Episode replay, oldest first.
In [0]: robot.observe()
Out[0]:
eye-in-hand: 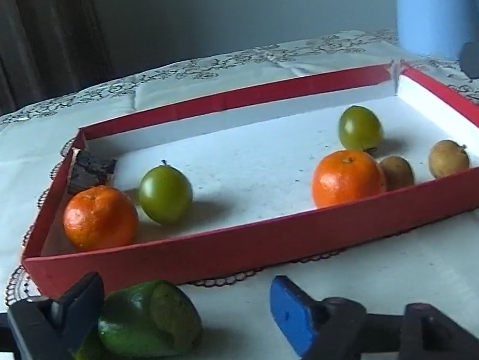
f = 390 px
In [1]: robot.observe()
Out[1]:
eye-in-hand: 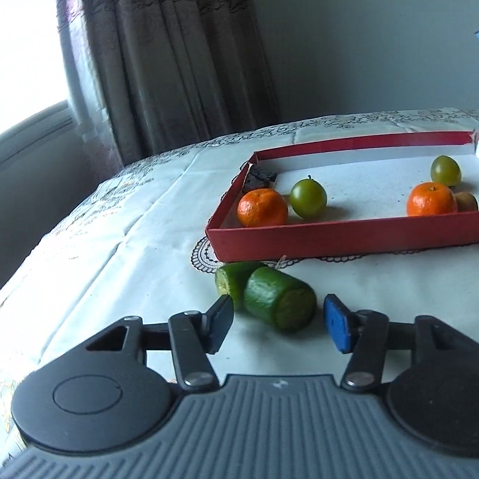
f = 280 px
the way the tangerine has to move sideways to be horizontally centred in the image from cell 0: right.
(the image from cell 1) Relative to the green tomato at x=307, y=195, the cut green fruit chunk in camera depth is closer.
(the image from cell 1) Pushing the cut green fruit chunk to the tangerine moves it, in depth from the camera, farther
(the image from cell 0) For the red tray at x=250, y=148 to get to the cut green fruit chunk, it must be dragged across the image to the left.
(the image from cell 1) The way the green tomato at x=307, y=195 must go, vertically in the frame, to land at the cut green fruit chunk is down.
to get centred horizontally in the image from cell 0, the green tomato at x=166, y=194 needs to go right.
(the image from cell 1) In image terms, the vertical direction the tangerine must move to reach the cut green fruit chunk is down.
